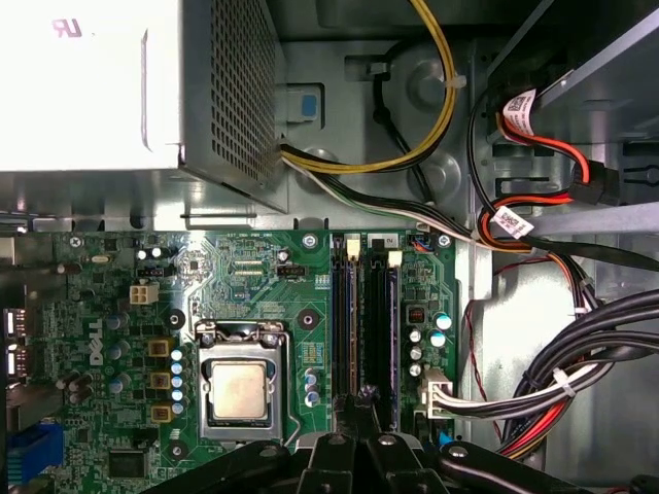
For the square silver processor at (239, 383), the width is 1.2in.
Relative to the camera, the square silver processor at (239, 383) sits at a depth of 8.7in.
